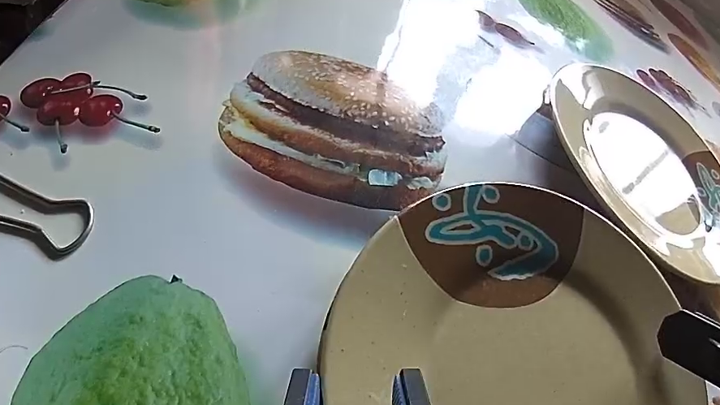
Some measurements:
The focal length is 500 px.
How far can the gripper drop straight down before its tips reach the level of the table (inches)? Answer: 0.7
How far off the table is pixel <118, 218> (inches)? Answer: 0.0
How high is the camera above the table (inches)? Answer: 5.7
